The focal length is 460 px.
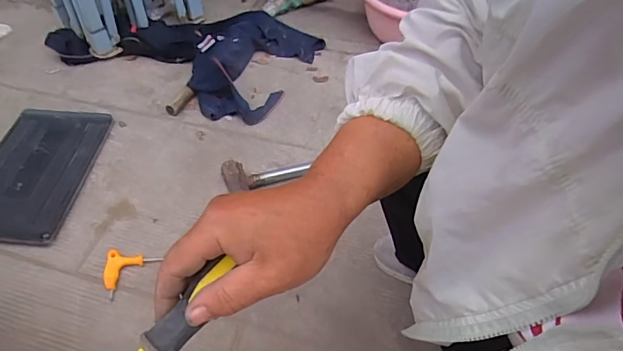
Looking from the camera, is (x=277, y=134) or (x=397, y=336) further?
(x=277, y=134)

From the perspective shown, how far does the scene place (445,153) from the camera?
12.82 inches

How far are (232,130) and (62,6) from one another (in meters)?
0.623

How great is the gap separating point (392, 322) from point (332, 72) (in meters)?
0.667

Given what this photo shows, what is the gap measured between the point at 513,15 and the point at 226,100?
845 mm

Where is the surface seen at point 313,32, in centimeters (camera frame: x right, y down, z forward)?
(0.3, -39.6, 129.7)

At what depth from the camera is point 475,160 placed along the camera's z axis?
30.0 cm

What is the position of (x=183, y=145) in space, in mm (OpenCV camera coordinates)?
(-274, -65, 961)

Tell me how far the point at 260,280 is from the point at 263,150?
709 millimetres

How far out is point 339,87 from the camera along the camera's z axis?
113.8cm

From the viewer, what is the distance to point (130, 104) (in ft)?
3.465

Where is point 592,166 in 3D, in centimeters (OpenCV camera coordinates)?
(13.6, -0.4, 23.6)

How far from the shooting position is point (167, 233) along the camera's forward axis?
82.0 cm

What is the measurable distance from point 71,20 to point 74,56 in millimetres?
125

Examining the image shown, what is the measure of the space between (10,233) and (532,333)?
32.62 inches

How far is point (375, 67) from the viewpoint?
352 millimetres

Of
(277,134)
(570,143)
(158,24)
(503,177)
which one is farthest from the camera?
(158,24)

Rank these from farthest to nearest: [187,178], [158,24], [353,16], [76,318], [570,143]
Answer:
[353,16] > [158,24] > [187,178] > [76,318] > [570,143]

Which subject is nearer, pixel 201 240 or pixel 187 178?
pixel 201 240

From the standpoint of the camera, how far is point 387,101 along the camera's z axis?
1.119 ft

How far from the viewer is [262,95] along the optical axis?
1107mm

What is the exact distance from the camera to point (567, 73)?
0.789 ft

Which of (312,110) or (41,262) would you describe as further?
(312,110)
